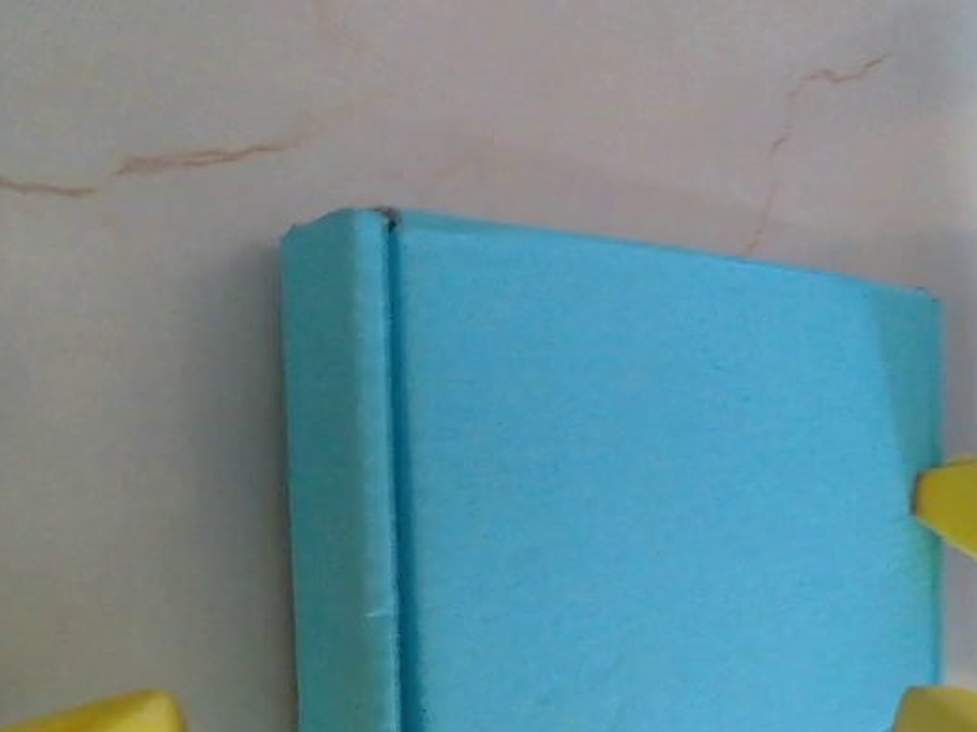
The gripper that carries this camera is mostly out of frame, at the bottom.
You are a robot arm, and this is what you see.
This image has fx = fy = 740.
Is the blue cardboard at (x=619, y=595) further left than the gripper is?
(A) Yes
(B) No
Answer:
(B)
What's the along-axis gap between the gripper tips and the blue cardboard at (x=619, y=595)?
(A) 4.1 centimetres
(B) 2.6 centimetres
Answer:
(A)
